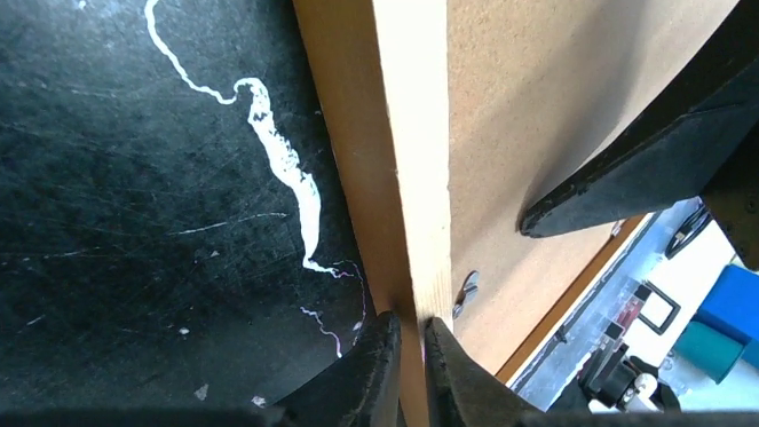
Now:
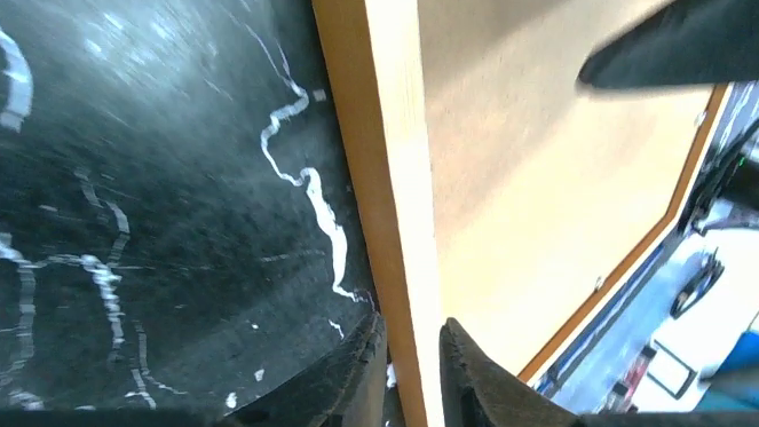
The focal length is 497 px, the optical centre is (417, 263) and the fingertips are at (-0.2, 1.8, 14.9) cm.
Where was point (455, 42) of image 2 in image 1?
out of view
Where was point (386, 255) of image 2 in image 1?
[378, 216]
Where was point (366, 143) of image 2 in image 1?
[344, 38]
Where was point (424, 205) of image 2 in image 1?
[435, 142]
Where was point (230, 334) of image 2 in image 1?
[144, 348]
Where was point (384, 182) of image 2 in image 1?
[375, 104]
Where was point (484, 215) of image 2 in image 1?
[506, 153]
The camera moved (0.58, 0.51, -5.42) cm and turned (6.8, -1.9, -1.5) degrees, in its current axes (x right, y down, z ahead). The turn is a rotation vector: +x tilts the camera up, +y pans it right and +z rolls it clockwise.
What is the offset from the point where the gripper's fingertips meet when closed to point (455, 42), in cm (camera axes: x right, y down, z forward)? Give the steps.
Match in image 1: out of view, so can't triangulate
Depth by eye ≈ 14.9 cm
Right of the camera = (x − centre x) × depth / focal length = (455 − 417) × 14.9 / 497 = 1.1 cm
Down from the camera = (y − centre y) × depth / focal length = (42 − 263) × 14.9 / 497 = -6.6 cm
Offset = (right, down, depth) − fingertips = (1.1, -6.6, 14.9) − (-0.2, 1.8, 14.9) = (1.3, -8.4, 0.0) cm
Would the fingertips close on that exact spot? no
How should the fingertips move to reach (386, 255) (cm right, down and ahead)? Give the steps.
Match in image 1: (378, 216)
Lens distortion: small
Corrected for the turn = (378, 216) rotated by (-6.8, 1.9, 1.5) degrees = (395, 274)
Parallax in y = 274 − 255 = 19 px
Pixels from centre = 274 − 263 = 11 px
Depth = (focal length × move down − pixels from centre × move ahead) / parallax = (497 × 0.51 − 11 × (-5.42)) / 19 = (253.47 − (-59.62)) / 19 = 313.09 / 19 = 16.5 cm
Right of the camera = (x − centre x) × depth / focal length = (386 − 417) × 16.5 / 497 = -1.0 cm
Down from the camera = (y − centre y) × depth / focal length = (255 − 263) × 16.5 / 497 = -0.3 cm
Offset = (right, down, depth) − fingertips = (-1.0, -0.3, 16.5) − (-0.2, 1.8, 14.9) = (-0.8, -2.1, 1.6) cm
Would the fingertips close on that exact spot? no
